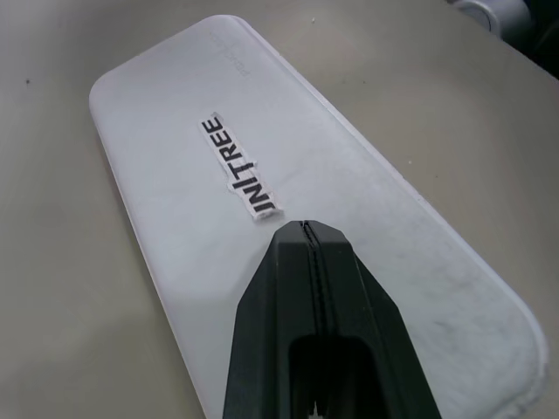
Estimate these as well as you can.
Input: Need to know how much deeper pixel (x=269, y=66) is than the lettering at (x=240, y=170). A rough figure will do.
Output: Approximately 24 mm
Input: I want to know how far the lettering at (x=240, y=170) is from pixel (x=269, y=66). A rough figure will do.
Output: Approximately 52 mm
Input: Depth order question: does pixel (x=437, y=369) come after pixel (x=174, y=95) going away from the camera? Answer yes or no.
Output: No
